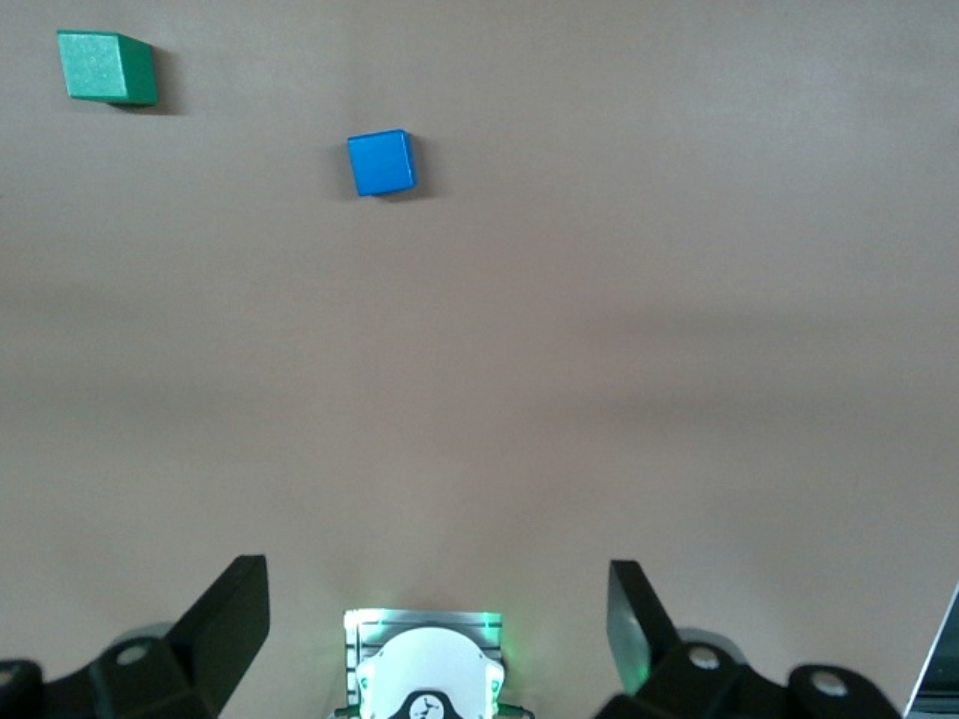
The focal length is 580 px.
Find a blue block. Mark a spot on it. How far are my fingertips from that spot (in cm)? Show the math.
Where the fingertips would meet: pixel (445, 572), depth ≈ 16.4 cm
Blue block: pixel (381, 156), depth ≈ 49.7 cm
Forward = object depth - fingertip depth = 49.7 - 16.4 = 33.3 cm
Right of the fingertips ≈ -7.7 cm
Down from the fingertips ≈ -23.6 cm
Distance = sqrt(forward^2 + right^2 + down^2) = sqrt(33.3^2 + (-7.7)^2 + (-23.6)^2) = 41.5 cm
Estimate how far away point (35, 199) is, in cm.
54.2
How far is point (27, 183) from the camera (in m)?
0.54
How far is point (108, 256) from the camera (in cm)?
56.1
